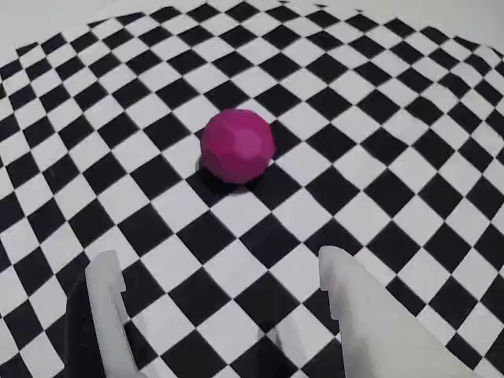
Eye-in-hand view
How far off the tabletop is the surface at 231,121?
3.1 centimetres
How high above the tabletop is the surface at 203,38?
0.0 centimetres
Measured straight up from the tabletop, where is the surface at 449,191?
0.0 centimetres
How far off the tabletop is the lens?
17.1 centimetres
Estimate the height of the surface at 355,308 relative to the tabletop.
8.3 centimetres
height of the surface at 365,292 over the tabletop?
8.2 centimetres
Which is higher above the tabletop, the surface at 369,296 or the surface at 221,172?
the surface at 369,296
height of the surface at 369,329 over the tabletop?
8.9 centimetres
